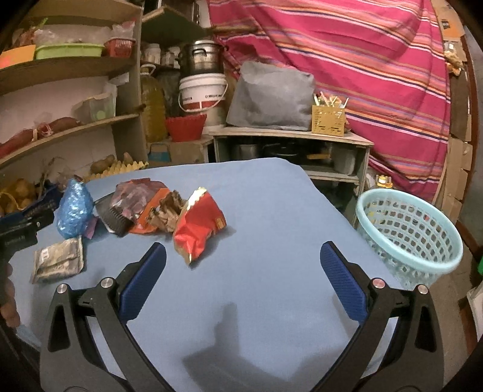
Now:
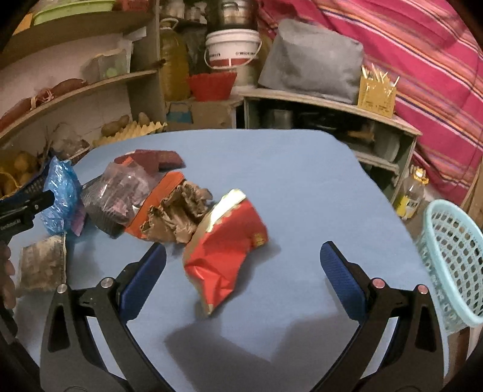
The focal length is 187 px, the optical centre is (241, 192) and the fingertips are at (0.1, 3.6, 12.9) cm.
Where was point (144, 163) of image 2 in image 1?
[144, 183]
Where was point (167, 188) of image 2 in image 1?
[161, 196]
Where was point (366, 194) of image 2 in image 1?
[315, 201]
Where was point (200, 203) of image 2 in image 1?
[182, 201]
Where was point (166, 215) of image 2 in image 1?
[161, 212]
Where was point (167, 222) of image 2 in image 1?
[162, 218]
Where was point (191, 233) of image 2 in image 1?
[177, 220]
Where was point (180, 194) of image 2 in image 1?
[171, 195]
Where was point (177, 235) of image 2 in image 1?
[168, 226]
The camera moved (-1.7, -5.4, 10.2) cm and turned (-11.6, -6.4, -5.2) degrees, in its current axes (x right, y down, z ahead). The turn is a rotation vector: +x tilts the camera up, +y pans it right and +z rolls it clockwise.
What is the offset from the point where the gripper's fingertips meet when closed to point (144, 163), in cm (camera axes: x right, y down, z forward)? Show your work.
In image 1: (144, 183)
Lens distortion: too large to triangulate
Estimated depth ≈ 24.8 cm
Right of the camera ≈ -14.3 cm
Down from the camera ≈ -4.2 cm
Offset = (right, down, depth) - fingertips = (-14.3, -4.2, 24.8) - (0.1, 3.6, 12.9) = (-14.4, -7.8, 11.9) cm
Between the fingers? no
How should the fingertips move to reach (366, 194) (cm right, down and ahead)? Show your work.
In image 1: (315, 201)
Lens distortion: too large to triangulate
Estimated depth ≈ 23.3 cm
Right of the camera ≈ 18.6 cm
Down from the camera ≈ 0.4 cm
Offset = (right, down, depth) - fingertips = (18.6, 0.4, 23.3) - (0.1, 3.6, 12.9) = (18.5, -3.2, 10.4) cm
Between the fingers? no
